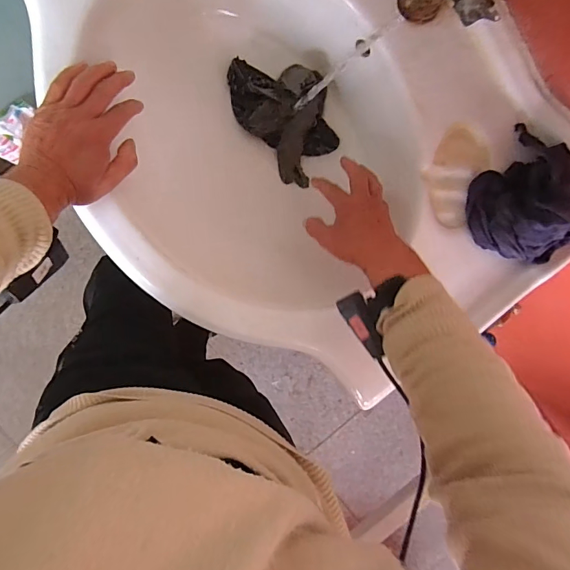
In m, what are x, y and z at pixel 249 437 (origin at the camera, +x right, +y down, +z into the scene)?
(-0.032, 0.124, 0.360)

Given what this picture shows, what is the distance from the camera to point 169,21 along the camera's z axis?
0.45 meters

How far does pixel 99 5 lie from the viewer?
39.2 centimetres

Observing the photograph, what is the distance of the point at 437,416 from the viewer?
370 mm

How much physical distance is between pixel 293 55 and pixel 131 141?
0.29 m

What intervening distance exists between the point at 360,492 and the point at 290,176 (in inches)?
44.91

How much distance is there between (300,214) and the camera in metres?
0.59

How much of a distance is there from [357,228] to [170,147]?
0.26 meters

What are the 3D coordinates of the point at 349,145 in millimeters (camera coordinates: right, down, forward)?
(93, -208, 614)

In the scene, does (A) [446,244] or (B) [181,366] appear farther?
(B) [181,366]

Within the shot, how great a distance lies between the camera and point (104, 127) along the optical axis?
39.0 cm

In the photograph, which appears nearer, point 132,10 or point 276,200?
point 132,10

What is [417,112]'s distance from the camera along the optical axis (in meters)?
0.50

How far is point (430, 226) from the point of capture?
0.52 metres

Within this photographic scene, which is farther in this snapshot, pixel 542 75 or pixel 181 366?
pixel 181 366

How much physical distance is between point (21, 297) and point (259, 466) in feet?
0.80

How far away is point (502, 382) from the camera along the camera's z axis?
0.35 metres

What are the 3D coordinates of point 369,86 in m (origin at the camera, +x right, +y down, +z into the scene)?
(0.108, -0.257, 0.530)

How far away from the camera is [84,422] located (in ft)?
1.13

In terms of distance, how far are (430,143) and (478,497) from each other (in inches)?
14.55

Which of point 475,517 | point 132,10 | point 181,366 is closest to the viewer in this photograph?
point 475,517

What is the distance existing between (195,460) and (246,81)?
1.507 ft

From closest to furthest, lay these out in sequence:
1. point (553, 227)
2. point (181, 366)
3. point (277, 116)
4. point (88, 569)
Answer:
point (88, 569) → point (553, 227) → point (277, 116) → point (181, 366)
